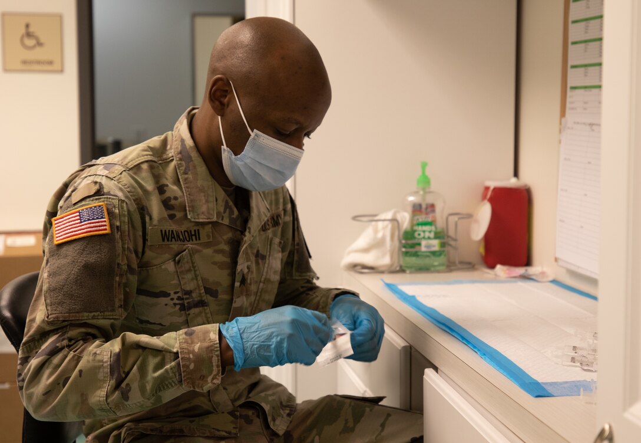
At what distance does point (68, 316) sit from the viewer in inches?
38.3

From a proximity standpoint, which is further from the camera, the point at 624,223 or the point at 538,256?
the point at 538,256

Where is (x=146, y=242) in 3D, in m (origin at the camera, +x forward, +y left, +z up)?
(1.11, 0.31, -0.04)

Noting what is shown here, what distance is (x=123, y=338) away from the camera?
999mm

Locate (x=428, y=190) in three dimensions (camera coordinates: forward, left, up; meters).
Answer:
(1.80, -0.31, 0.09)

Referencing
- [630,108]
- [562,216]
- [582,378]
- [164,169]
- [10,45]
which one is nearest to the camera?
[630,108]

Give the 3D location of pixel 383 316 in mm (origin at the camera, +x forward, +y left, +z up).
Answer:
(1458, -145, -220)

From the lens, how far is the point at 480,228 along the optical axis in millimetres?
1780

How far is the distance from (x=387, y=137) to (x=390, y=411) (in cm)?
83

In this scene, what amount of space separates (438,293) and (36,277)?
34.2 inches

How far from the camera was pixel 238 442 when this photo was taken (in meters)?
1.11

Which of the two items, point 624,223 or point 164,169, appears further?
point 164,169

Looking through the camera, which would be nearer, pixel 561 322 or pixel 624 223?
pixel 624 223

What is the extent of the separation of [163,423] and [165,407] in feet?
0.11

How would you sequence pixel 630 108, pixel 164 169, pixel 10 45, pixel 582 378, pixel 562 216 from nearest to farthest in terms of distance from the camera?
pixel 630 108
pixel 582 378
pixel 164 169
pixel 562 216
pixel 10 45

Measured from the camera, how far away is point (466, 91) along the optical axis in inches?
71.7

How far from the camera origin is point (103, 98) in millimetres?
4945

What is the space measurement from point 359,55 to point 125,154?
834mm

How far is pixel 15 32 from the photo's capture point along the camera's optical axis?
3064 mm

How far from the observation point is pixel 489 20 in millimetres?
1809

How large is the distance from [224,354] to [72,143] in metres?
2.47

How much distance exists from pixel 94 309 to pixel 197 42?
4.33 meters

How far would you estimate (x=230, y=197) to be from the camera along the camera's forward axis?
1273 millimetres
